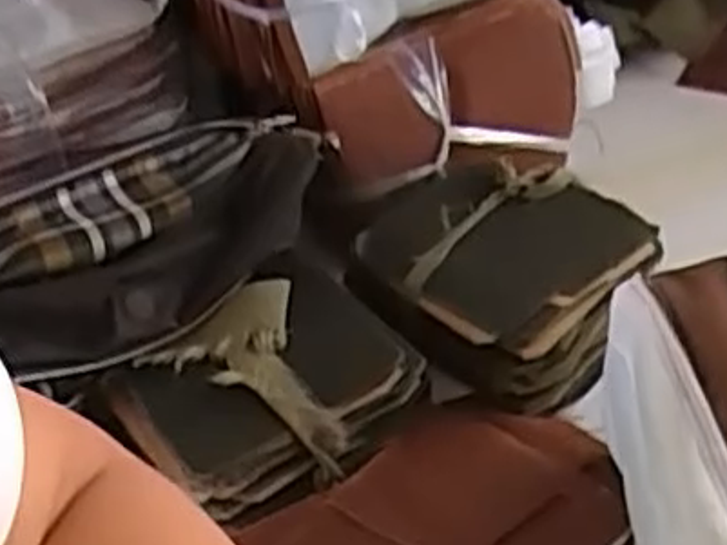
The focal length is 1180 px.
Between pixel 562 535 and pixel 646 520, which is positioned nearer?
pixel 646 520

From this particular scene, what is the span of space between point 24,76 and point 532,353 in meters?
0.333

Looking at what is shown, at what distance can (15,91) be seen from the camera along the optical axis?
0.692m

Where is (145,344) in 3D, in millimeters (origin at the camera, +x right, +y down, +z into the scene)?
(-114, 38, 624)

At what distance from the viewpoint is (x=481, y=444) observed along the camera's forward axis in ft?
2.043

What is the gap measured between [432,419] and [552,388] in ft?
0.224

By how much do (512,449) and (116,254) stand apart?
23.2 centimetres

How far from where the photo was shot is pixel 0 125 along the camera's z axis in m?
0.696

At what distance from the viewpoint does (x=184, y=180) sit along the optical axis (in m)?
0.656

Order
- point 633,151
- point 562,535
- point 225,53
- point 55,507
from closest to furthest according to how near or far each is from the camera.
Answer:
point 55,507 < point 562,535 < point 225,53 < point 633,151

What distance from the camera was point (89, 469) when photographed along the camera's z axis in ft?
1.098

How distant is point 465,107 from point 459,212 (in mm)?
120

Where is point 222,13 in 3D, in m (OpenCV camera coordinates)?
(-0.085, -0.157, 0.717)

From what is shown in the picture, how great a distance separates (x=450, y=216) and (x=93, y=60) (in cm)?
23.1

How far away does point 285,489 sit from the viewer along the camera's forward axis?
605mm

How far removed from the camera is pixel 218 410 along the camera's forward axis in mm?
608

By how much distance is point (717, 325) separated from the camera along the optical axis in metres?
0.510

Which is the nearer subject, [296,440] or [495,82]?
[296,440]

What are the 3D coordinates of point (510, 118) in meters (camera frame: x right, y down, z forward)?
(0.100, -0.104, 0.797)

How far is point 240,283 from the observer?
0.647 metres

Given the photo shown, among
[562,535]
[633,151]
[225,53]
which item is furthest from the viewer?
[633,151]

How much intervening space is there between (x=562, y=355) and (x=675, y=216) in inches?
8.41

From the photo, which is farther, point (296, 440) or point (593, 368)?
point (593, 368)
